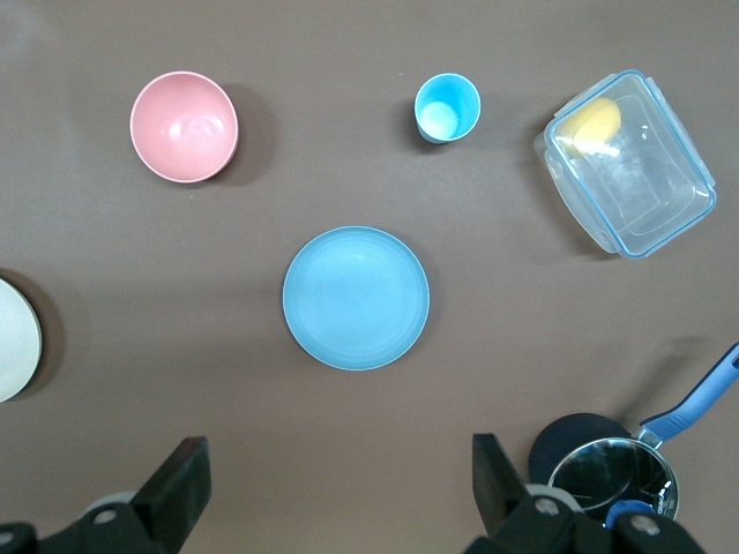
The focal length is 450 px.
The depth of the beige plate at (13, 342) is 0.603m.
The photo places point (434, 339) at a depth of 0.634m.
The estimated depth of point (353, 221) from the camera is 0.617m.
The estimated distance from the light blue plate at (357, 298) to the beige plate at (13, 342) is 0.473m.
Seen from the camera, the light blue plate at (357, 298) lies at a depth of 0.627m.
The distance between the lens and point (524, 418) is 0.645m.
